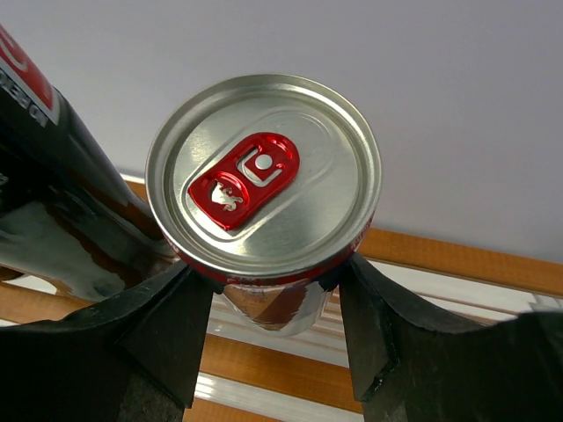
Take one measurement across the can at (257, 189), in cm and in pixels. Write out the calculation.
Actual size ≈ 5.2 cm
Edge pixels: (208, 277), (318, 82)
Apparent size = √((318 − 208)² + (277 − 82)²) = 224 px
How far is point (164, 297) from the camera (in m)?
0.09
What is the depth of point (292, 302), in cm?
9.6
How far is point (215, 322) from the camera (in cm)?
19.5
